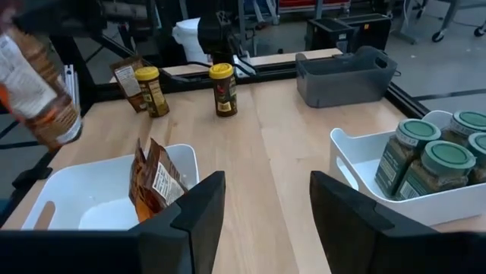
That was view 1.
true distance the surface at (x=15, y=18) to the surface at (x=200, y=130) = 34.3 cm
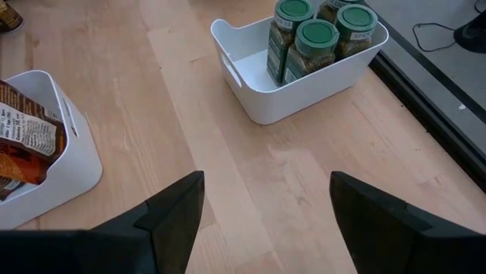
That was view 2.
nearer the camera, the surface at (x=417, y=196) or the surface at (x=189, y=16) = the surface at (x=417, y=196)
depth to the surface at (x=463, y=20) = 169.0 cm
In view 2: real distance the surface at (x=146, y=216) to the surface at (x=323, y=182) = 26.3 cm
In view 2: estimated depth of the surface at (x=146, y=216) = 6.5 cm
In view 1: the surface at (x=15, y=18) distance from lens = 20.0 cm
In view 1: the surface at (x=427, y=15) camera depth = 387.1 cm
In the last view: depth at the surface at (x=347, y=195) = 8.9 cm
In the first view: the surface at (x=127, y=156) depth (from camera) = 34.9 cm
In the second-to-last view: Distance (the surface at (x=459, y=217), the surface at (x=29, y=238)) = 42.1 cm
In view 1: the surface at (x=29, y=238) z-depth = 3.5 cm
